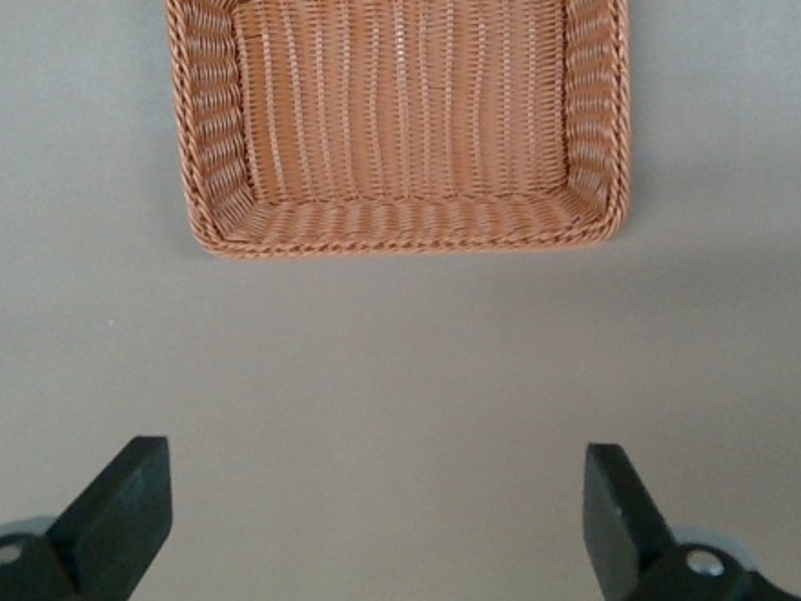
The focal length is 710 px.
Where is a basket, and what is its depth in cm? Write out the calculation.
Location: (394, 90)
Opposite edges: (176, 98), (627, 81)
Apparent span = sqrt((627 - 176)^2 + (98 - 81)^2) = 451 px
Real span: about 34.3 cm
Depth = focal length * real span / apparent span = 710 * 34.3 / 451 = 54.0 cm
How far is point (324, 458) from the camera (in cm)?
65.2
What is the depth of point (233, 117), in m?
0.589
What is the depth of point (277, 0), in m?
0.581
